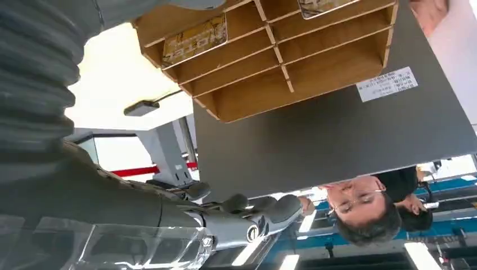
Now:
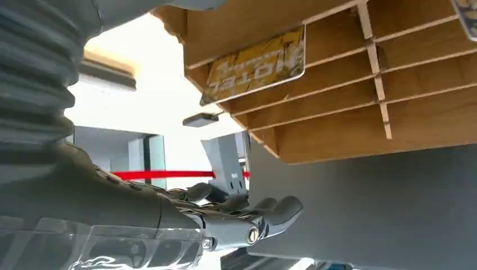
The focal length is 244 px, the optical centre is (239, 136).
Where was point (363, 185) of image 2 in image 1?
[283, 134]
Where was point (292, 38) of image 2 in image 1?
[218, 21]
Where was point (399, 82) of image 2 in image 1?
[289, 50]
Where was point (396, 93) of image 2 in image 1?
[289, 58]
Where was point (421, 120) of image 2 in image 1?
[310, 77]
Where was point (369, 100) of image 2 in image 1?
[273, 64]
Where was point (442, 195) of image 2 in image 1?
[331, 130]
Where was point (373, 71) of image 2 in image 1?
[271, 42]
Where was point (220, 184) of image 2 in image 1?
[166, 177]
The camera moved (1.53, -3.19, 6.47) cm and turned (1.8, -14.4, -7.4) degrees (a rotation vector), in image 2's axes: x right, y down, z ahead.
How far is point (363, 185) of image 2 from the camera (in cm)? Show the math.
Match in image 1: (283, 134)
Lens distortion: small
With the camera's turn undone = (283, 134) rotated by (-1.8, 14.4, 7.4) degrees = (350, 152)
Parallax in y = 152 − 185 = -33 px
Pixels from centre = 152 − 136 = 16 px
Depth = (focal length × move down − pixels from centre × move ahead) ÷ parallax = (244 × (-3.19) − 16 × 6.47) ÷ (-33) = (-778.36 − 103.52) ÷ (-33) = -881.88 ÷ (-33) = 26.7 cm
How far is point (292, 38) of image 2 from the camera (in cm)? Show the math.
Match in image 1: (218, 21)
Lens distortion: small
With the camera's turn undone = (218, 21) rotated by (-1.8, 14.4, 7.4) degrees = (294, 31)
Parallax in y = 31 − 38 = -7 px, too small to triangulate
Estimated depth ≈ 11.4 cm
